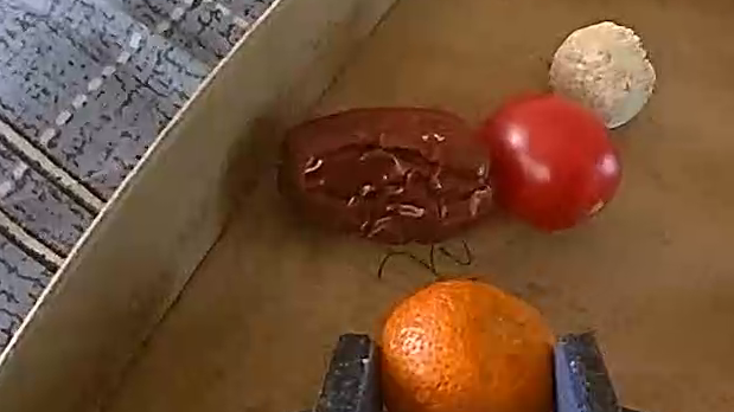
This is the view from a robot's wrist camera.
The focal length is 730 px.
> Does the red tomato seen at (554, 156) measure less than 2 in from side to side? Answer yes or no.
yes
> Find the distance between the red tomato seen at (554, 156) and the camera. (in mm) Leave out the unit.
153
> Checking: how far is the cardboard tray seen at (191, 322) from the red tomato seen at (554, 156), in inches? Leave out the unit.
3.2
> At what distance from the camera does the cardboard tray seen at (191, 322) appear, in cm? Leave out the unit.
13.1
